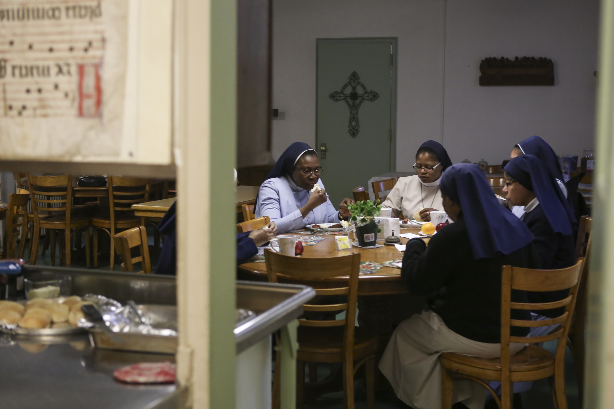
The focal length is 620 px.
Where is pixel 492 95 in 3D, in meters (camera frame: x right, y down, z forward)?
(2.41, -1.42, 8.05)

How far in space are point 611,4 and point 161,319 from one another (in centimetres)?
115

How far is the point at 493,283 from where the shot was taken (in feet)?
8.57

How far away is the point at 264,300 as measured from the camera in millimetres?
1636

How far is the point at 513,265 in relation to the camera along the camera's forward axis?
104 inches

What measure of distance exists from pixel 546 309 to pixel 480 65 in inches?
233

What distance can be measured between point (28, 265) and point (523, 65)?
23.6ft

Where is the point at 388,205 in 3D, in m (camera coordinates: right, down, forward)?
(0.60, 0.00, 4.58)

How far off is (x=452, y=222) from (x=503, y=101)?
211 inches

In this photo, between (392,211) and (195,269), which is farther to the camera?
(392,211)

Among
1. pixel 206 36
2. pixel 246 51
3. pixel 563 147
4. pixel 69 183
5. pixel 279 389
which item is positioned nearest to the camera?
pixel 206 36

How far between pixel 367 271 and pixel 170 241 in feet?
2.84

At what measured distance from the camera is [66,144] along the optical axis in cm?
105

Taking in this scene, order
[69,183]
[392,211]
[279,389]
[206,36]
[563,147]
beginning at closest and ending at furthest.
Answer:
1. [206,36]
2. [279,389]
3. [392,211]
4. [69,183]
5. [563,147]

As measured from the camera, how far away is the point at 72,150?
105 centimetres

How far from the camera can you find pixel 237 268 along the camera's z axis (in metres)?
2.92

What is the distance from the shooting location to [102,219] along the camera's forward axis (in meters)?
6.19

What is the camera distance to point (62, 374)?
3.92ft

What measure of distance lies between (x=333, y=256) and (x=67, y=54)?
2.15m

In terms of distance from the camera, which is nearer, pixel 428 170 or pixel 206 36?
pixel 206 36

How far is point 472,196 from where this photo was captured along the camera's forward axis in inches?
102

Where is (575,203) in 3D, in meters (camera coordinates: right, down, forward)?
(1.86, -0.01, 4.28)

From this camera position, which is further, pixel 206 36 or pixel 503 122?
pixel 503 122
